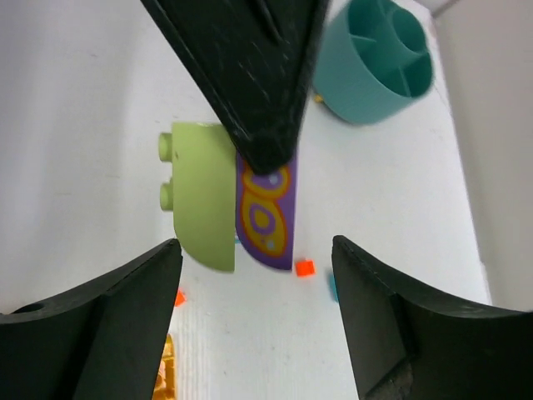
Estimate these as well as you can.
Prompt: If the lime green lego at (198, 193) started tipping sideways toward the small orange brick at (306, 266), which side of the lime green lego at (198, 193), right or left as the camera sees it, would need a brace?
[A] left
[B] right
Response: B

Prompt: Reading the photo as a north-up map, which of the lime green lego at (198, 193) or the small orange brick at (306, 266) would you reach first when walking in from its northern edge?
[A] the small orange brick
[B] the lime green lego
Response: B

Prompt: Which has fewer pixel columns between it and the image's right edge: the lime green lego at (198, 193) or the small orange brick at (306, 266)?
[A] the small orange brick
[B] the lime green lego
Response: A

